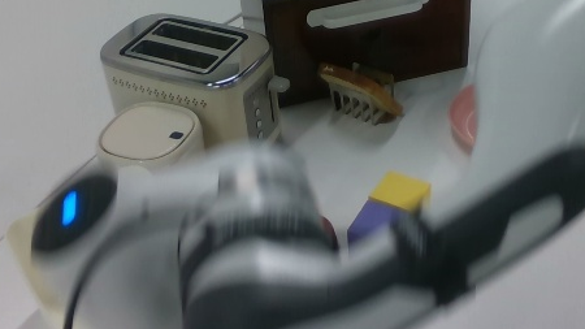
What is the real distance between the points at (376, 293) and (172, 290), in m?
0.148
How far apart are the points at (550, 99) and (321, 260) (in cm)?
15.5
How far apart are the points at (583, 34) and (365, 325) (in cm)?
20.2
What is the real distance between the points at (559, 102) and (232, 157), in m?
0.203
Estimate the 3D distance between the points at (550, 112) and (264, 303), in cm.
18.6
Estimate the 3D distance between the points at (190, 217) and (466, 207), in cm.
17.1
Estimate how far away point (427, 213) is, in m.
0.428
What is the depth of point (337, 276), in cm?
42.3
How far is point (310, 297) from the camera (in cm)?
41.6
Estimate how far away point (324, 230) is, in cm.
48.4
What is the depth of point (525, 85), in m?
0.448
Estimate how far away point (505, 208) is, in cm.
42.0
